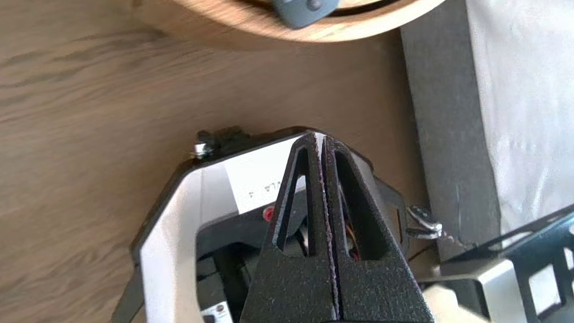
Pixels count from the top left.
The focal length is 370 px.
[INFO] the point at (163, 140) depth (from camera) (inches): 32
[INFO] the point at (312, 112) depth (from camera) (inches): 37
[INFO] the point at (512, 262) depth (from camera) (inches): 18
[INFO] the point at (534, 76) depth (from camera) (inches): 22
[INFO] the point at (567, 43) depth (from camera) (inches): 20
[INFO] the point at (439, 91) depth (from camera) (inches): 30
